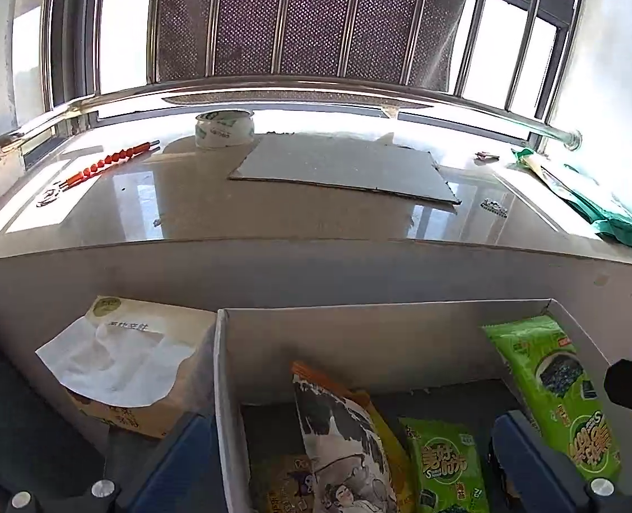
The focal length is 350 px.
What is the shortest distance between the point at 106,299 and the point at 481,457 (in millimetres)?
375

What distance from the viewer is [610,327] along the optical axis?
0.443m

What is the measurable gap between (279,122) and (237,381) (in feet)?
1.700

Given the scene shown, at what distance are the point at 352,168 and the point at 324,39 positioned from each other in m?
0.339

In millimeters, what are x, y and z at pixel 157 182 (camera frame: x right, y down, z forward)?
(-199, -99, 395)

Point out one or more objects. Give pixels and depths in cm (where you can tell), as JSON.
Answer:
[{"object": "illustrated snack bag", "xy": [356, 497], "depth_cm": 15.6}, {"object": "yellow packet", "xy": [288, 491], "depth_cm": 20.3}, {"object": "smaller green seaweed pack", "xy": [450, 504], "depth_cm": 19.6}, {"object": "window sill", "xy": [305, 227]}, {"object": "white box", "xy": [226, 429]}]

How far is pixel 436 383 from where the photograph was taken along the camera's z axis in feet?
0.997

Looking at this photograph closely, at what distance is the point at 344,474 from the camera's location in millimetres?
168

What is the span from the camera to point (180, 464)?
0.278 feet

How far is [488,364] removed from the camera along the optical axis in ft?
0.973

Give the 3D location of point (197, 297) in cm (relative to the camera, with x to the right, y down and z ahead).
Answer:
(-11.5, 3.6, 31.9)

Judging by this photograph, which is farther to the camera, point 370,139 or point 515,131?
point 515,131

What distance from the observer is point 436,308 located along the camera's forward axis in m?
0.241

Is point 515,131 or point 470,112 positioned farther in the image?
point 515,131

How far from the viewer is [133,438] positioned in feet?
0.802

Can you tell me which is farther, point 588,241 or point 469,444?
point 588,241

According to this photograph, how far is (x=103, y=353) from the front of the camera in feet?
0.736

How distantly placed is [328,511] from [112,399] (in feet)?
0.516
